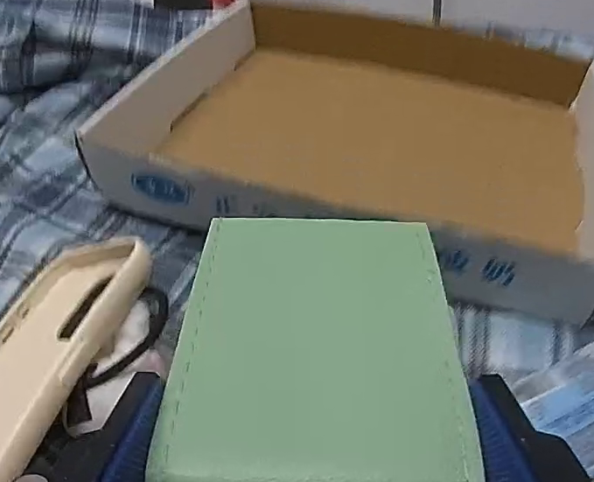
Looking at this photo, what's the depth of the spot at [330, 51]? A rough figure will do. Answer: 36 cm.
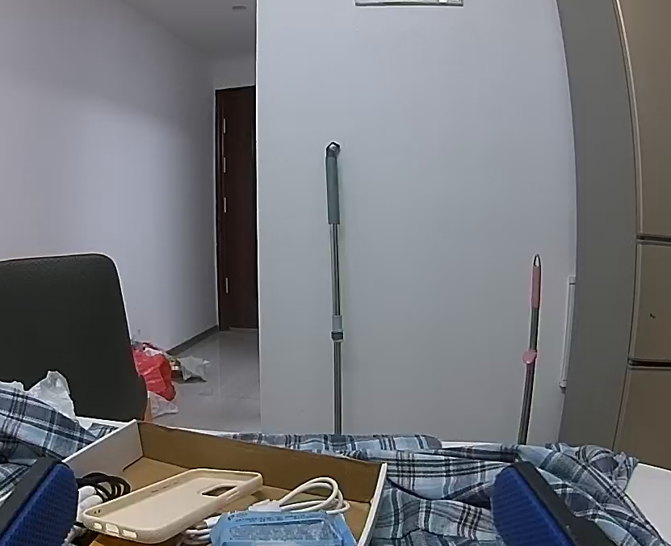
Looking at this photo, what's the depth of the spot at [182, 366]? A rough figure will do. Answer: 304 cm.
